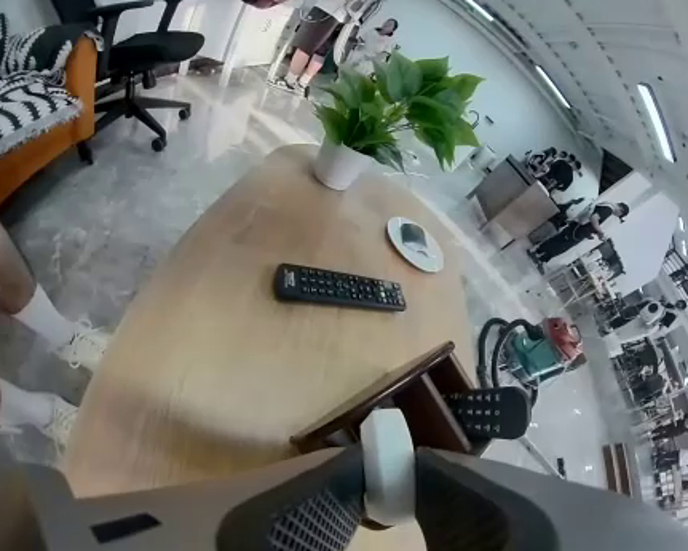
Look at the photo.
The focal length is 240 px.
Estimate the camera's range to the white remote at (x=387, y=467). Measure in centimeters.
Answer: About 8.0 centimeters.
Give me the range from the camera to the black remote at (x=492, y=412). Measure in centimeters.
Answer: About 15.7 centimeters.
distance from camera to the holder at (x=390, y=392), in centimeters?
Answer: About 16.5 centimeters.
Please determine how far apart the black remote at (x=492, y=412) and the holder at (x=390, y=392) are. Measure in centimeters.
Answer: About 9.5 centimeters.
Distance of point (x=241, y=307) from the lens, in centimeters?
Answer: About 27.5 centimeters.
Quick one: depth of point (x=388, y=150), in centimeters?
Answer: About 43.6 centimeters.
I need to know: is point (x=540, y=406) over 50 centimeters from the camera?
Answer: Yes.
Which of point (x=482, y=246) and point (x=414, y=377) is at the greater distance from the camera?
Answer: Point (x=482, y=246).
